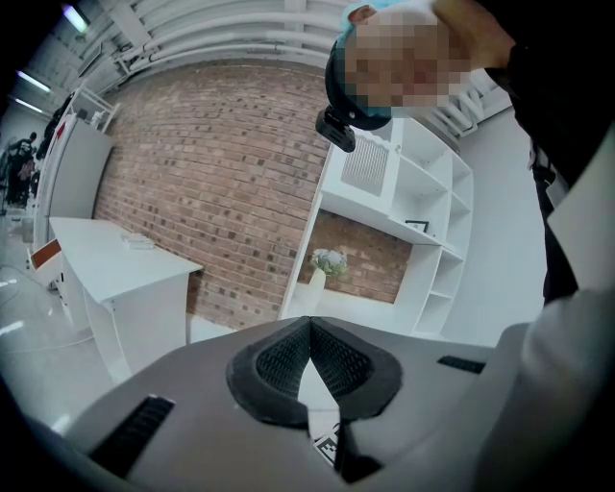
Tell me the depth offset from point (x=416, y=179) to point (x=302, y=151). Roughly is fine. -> 14 centimeters
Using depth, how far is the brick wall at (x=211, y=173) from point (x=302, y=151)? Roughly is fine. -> 58 centimeters
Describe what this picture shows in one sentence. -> A fisheye view past a gripper's dark jaws shows a room with white furniture against a brick wall, and a person with a blurred face wearing a head-mounted device leaning in at the top.
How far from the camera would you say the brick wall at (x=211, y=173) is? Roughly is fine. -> 75 centimeters
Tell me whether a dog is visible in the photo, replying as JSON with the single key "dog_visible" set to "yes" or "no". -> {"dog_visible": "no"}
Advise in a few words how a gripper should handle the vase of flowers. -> Grip the vase gently, keeping it upright.
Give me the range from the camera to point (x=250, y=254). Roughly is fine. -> 81 centimeters
